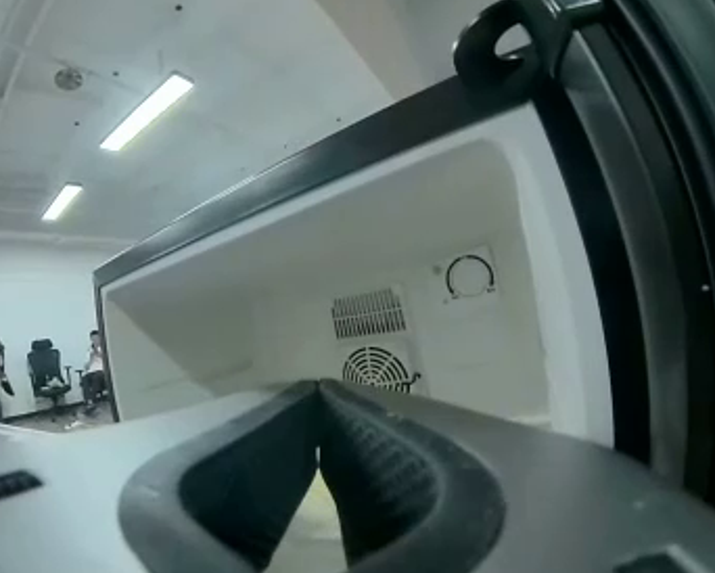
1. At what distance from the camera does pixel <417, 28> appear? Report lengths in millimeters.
2604 mm
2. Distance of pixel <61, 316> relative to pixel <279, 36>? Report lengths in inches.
192.9 in
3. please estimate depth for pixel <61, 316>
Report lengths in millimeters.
3610 mm
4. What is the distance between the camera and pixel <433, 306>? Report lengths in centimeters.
32.1 cm
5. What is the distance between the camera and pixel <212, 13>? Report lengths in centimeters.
188.2 cm
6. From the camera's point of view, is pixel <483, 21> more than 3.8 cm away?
yes
